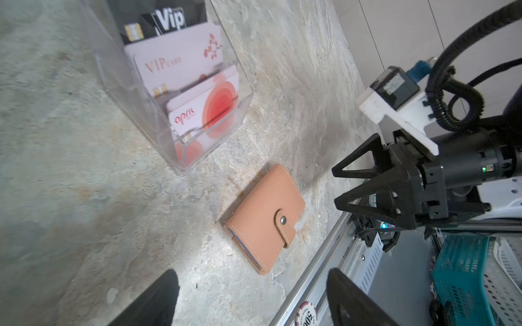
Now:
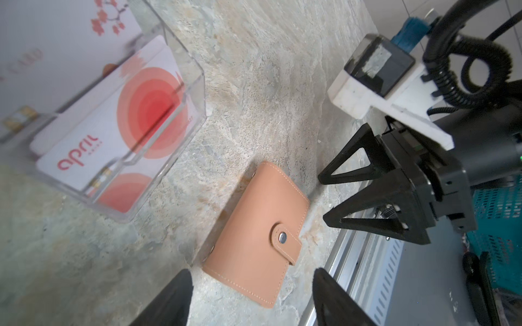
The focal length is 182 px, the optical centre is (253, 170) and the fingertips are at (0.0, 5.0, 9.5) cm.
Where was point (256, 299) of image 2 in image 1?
[256, 265]
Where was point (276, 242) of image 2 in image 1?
[279, 222]
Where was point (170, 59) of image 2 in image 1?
[236, 80]
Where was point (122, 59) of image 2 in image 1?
[211, 73]
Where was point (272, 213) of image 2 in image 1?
[278, 201]
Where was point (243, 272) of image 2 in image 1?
[252, 236]
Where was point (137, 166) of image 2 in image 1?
[201, 138]
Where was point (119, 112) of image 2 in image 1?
[206, 101]
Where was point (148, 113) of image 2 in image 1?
[216, 107]
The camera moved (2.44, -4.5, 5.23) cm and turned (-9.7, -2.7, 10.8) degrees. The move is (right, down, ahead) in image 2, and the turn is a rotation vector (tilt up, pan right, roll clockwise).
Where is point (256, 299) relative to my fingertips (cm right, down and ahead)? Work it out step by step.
Match in image 1: (256, 265)
Lens distortion: small
Without the rotation = (256, 265) rotated by (9.7, 2.7, -10.8) degrees = (278, 226)
Shift in y = 226 - 299 = -73 px
Pixels from centre = 226 - 170 = 56 px
Depth = (focal length * move down - pixels from centre * move ahead) / shift = (182 * (-4.5) - 56 * 5.23) / (-73) = (-819 - 292.88) / (-73) = -1111.88 / (-73) = 15.2 cm
Right of the camera ≈ 0.3 cm
Down from the camera ≈ 10.0 cm
Offset = (right, down, depth) - fingertips = (0.3, 10.0, 15.2) - (0.0, 5.0, 9.5) = (0.3, 5.0, 5.7) cm
Would the fingertips close on that exact spot? no
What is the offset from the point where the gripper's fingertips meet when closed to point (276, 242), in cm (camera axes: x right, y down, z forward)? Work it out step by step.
Match in image 1: (279, 222)
Lens distortion: small
Without the rotation = (279, 222) rotated by (9.7, 2.7, -10.8) degrees = (293, 184)
Shift in y = 184 - 242 = -58 px
Pixels from centre = 184 - 170 = 14 px
Depth = (focal length * move down - pixels from centre * move ahead) / shift = (182 * (-4.5) - 14 * 5.23) / (-58) = (-819 - 73.22) / (-58) = -892.22 / (-58) = 15.4 cm
Right of the camera ≈ 2.0 cm
Down from the camera ≈ 5.6 cm
Offset = (right, down, depth) - fingertips = (2.0, 5.6, 15.4) - (0.0, 5.0, 9.5) = (2.0, 0.6, 5.9) cm
Would the fingertips close on that exact spot? no
